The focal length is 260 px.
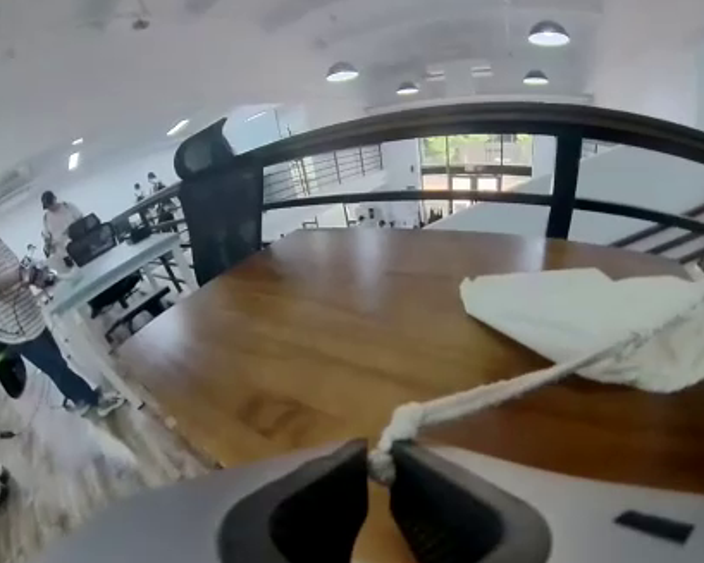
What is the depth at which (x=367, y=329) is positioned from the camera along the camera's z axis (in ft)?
1.07

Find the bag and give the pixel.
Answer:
[606, 322]

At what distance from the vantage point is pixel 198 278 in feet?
3.45

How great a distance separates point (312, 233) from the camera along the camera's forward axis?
733mm

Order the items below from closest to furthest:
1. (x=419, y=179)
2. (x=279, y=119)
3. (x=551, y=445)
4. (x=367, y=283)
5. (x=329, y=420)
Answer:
(x=551, y=445) → (x=329, y=420) → (x=367, y=283) → (x=279, y=119) → (x=419, y=179)

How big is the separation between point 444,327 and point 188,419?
1.050ft

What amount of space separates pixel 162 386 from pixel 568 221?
2.920 feet

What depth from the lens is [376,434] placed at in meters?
0.20

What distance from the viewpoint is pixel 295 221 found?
5138mm

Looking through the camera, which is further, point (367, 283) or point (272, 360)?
point (367, 283)

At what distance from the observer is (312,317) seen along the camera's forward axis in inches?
14.66

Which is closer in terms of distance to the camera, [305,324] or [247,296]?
[305,324]

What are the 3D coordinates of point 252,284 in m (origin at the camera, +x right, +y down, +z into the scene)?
(-0.200, 0.005, 0.511)

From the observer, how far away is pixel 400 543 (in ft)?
0.39

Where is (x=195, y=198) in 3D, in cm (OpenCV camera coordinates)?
(-61.6, -33.5, 94.8)

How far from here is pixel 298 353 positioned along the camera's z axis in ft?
1.01

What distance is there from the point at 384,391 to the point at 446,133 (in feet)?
2.01

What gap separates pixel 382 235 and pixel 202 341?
44.7 cm
